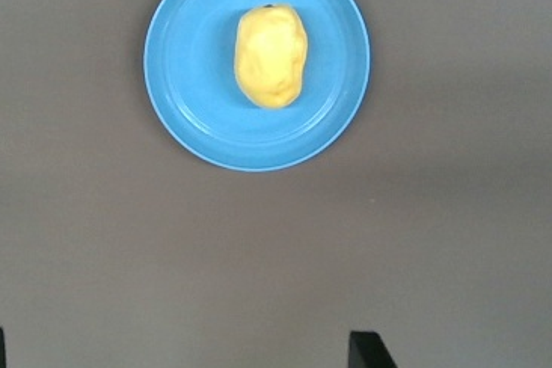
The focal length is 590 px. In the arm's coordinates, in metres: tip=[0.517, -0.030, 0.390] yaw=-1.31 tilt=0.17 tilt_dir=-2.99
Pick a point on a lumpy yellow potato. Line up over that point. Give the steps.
Lumpy yellow potato: pixel (272, 38)
Going straight down, the gripper lands at: (211, 79)
Offset right in the picture: about 0.051 m
Offset up in the picture: about 0.042 m
Picture right, in the arm's axes = (cos(yaw), sin(yaw)) = (cos(-1.31), sin(-1.31)) = (0.258, -0.966)
Picture up, in the arm's axes = (-sin(yaw), cos(yaw)) = (0.966, 0.258)
Move = offset right * picture right + offset up * picture up = 0.051 * (0.258, -0.966) + 0.042 * (0.966, 0.258) = (0.054, -0.038) m
New position = tip + move = (0.517, -0.030) + (0.054, -0.038) = (0.571, -0.068) m
Distance to move = sqrt(0.054^2 + (-0.038)^2) = 0.066 m
Lined up already (within 0.02 m)? 0.066 >= 0.02, so no
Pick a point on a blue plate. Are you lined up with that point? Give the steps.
Blue plate: pixel (198, 100)
Going straight down, the gripper lands at: (211, 79)
Offset right in the picture: about -0.012 m
Offset up in the picture: about -0.018 m
Picture right, in the arm's axes = (cos(yaw), sin(yaw)) = (cos(-1.31), sin(-1.31)) = (0.258, -0.966)
Picture up, in the arm's axes = (-sin(yaw), cos(yaw)) = (0.966, 0.258)
Move = offset right * picture right + offset up * picture up = -0.012 * (0.258, -0.966) + (-0.018) * (0.966, 0.258) = (-0.020, 0.007) m
New position = tip + move = (0.517, -0.030) + (-0.020, 0.007) = (0.497, -0.023) m
Distance to move = sqrt((-0.020)^2 + 0.007^2) = 0.021 m
Lined up (within 0.02 m)? 0.021 >= 0.02, so no
